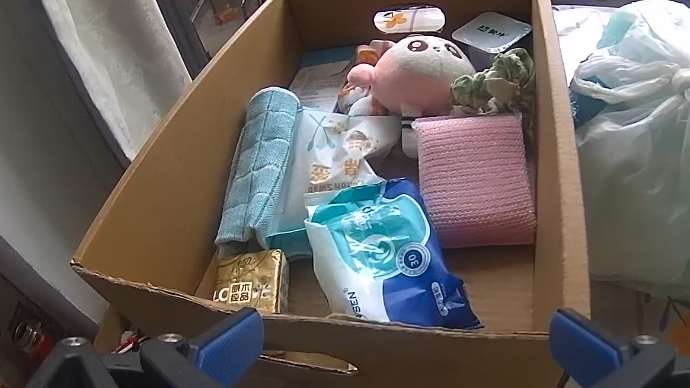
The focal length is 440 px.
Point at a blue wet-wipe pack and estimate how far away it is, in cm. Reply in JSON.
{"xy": [380, 269], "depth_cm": 26.2}
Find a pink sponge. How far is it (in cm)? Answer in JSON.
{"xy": [473, 169], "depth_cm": 31.6}
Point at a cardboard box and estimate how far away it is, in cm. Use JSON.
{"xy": [147, 253], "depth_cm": 27.4}
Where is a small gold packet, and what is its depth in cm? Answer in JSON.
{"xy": [252, 279], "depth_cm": 29.7}
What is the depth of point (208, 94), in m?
0.341
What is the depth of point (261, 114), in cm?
37.0
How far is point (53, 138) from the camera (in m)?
0.576
